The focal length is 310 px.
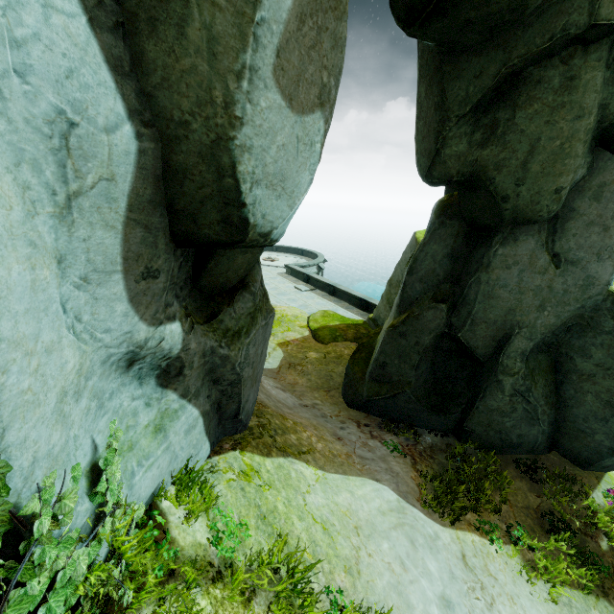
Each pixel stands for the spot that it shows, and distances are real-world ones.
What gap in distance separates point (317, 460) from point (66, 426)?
4.91 m

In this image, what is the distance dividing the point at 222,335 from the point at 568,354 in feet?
27.2

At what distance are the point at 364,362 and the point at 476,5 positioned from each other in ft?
28.6

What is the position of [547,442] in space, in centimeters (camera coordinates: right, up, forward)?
(639, -361, 816)

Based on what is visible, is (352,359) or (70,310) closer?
(70,310)

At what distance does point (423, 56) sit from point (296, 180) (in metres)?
5.76

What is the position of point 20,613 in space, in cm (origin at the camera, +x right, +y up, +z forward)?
(-155, -165, 166)

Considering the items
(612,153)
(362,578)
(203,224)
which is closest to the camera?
(203,224)

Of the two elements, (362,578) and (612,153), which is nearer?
(362,578)

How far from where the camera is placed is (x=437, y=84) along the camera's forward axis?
604 centimetres

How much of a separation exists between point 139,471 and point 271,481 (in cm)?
237

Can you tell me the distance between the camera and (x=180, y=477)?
377cm

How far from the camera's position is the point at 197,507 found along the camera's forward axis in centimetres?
356

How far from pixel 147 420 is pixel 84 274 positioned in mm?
1900

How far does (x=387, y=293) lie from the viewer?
624 inches

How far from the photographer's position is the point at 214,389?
4.45 m

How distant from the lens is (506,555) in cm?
631

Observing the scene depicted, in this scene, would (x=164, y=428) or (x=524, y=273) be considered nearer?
(x=164, y=428)

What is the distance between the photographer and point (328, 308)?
21016mm

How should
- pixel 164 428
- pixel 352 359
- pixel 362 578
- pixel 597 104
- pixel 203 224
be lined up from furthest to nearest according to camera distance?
pixel 352 359 → pixel 597 104 → pixel 362 578 → pixel 164 428 → pixel 203 224

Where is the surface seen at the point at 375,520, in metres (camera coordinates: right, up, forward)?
(1.25, -3.89, 5.60)

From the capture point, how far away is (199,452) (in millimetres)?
4340

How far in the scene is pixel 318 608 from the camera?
11.7 ft
